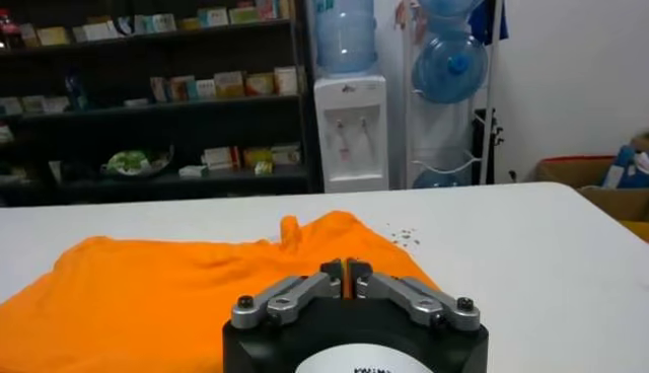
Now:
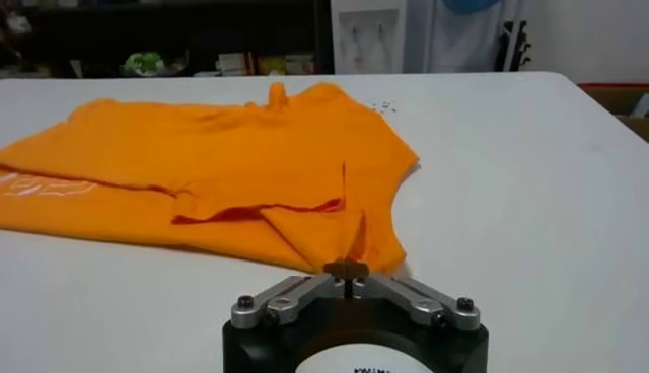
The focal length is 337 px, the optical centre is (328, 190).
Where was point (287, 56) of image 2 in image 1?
[273, 148]
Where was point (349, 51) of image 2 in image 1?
[334, 143]
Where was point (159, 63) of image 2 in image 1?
[144, 162]
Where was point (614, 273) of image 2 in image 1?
out of view
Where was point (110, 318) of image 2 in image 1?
out of view
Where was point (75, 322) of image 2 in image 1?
out of view
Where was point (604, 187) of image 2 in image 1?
out of view
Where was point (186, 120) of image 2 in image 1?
[192, 266]
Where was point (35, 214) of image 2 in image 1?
out of view
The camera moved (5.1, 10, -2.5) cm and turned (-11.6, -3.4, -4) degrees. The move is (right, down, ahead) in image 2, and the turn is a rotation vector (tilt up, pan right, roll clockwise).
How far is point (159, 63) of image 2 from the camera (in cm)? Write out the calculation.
Match in image 1: (144, 162)
Lens distortion: small
Corrected for the turn = (144, 162) rotated by (11.6, 3.4, 4) degrees = (167, 81)
Disparity in y = 81 - 63 = 18 px
Pixels from centre = 81 - 190 = -109 px
Depth = (focal length * move down - pixels from centre * move ahead) / disparity = (337 * 10 - (-109) * (-2.5)) / 18 = (3370 - 272.5) / 18 = 3097.5 / 18 = 172.1 cm
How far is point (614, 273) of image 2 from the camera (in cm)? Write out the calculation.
Match in image 1: out of view, so can't triangulate
Estimated depth: about 23.5 cm
